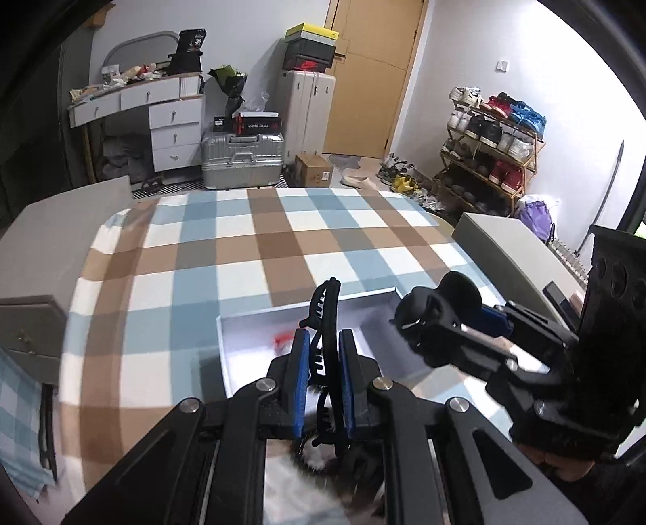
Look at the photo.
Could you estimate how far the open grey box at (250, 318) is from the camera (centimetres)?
20.8 centimetres
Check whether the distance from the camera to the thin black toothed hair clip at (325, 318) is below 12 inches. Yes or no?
yes
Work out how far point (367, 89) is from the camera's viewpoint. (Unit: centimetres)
172.0 centimetres
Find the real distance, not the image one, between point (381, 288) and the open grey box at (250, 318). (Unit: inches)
7.9 inches
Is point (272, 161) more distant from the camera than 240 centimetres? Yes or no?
no
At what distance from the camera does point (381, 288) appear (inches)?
13.6 inches
